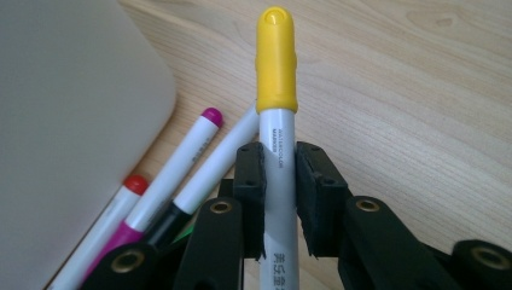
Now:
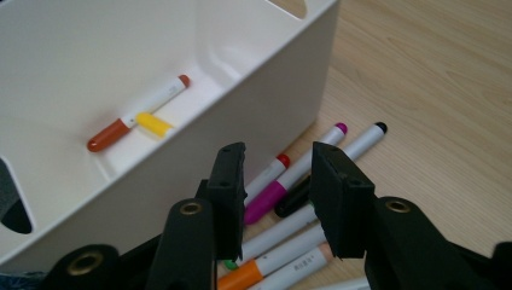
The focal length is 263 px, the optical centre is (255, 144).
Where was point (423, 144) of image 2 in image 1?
[333, 111]
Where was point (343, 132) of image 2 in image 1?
[214, 122]
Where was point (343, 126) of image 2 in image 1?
[215, 112]
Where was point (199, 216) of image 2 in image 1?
on the gripper
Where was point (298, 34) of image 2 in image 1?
out of view
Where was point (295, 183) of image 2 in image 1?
[155, 215]
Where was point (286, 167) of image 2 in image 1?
[140, 194]
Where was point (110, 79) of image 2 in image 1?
out of view
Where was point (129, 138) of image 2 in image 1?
out of view
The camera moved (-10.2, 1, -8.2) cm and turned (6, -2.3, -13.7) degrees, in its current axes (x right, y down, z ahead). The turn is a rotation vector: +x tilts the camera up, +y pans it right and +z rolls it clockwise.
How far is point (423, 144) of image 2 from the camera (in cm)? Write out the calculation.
Match in image 1: (333, 111)
Lens distortion: small
Without the rotation = (333, 111) rotated by (-6, 2.3, 13.7) degrees = (347, 159)
Shift in x = 347 - 423 = -76 px
Pixels from centre = 347 - 255 = 92 px
Depth = (focal length * move right - pixels from centre * move ahead) / shift = (263 * (-10.2) - 92 * (-8.2)) / (-76) = (-2682.6 - (-754.4)) / (-76) = -1928.2 / (-76) = 25.4 cm
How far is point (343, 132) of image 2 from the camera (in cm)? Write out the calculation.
Match in image 1: (214, 122)
Lens distortion: small
Without the rotation = (214, 122) rotated by (-6, 2.3, 13.7) degrees = (228, 142)
Shift in x = 228 - 343 = -115 px
Pixels from centre = 228 - 255 = -27 px
Depth = (focal length * move right - pixels from centre * move ahead) / shift = (263 * (-10.2) - (-27) * (-8.2)) / (-115) = (-2682.6 - 221.4) / (-115) = -2904 / (-115) = 25.3 cm
